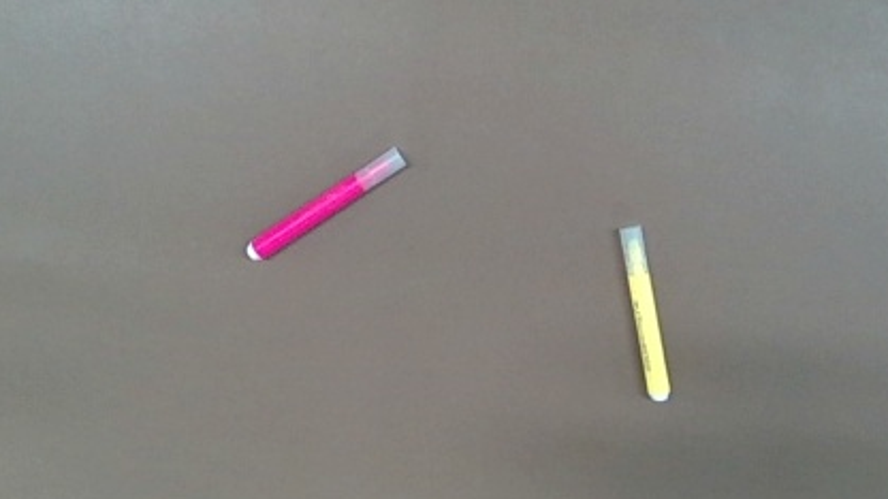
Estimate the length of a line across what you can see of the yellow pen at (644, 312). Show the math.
True size ~ 13.1 cm
Endpoints: (629, 226), (660, 398)
Apparent size = sqrt((660 - 629)**2 + (398 - 226)**2) = 175 px
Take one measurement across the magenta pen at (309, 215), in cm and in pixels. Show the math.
True size ~ 13.2 cm
Endpoints: (248, 256), (399, 156)
Apparent size = sqrt((399 - 248)**2 + (256 - 156)**2) = 181 px
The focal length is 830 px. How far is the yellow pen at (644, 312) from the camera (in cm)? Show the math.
Depth = focal length * true size / apparent size = 830 * 13.1 / 175 = 62.1 cm
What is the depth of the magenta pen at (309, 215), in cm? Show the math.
Depth = focal length * true size / apparent size = 830 * 13.2 / 181 = 60.5 cm
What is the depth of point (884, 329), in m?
0.609
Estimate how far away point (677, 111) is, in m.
0.590
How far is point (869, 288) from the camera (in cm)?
60.5
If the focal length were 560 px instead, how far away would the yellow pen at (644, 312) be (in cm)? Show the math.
Depth = focal length * true size / apparent size = 560 * 13.1 / 175 = 41.9 cm
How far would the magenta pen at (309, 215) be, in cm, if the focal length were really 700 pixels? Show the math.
Depth = focal length * true size / apparent size = 700 * 13.2 / 181 = 51.0 cm
